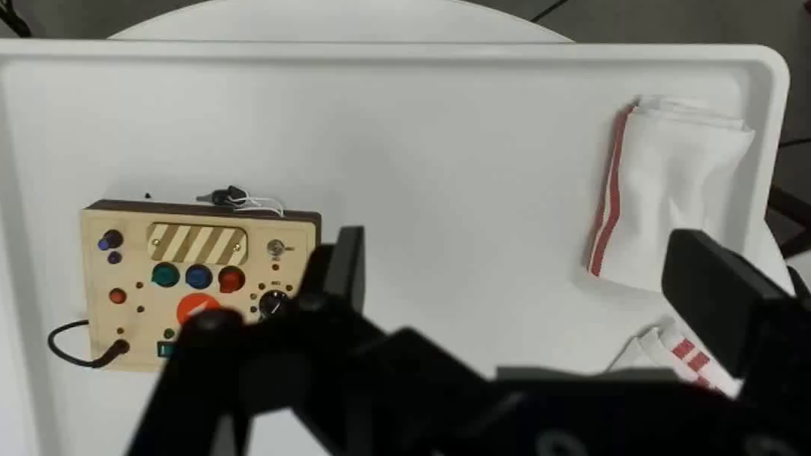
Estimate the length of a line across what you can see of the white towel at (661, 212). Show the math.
Actual size ≈ 16.4 cm
Opposite edges: (641, 287), (692, 101)
Size in the image = sqrt((692 - 641)^2 + (287 - 101)^2) = 193 px
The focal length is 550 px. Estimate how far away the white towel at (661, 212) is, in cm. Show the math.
Depth = focal length * actual size / size in the image = 550 * 16.4 / 193 = 46.7 cm
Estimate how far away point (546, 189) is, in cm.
48.7
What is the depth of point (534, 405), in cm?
7.9
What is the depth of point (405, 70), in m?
0.463
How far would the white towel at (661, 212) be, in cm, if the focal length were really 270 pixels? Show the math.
Depth = focal length * actual size / size in the image = 270 * 16.4 / 193 = 22.9 cm
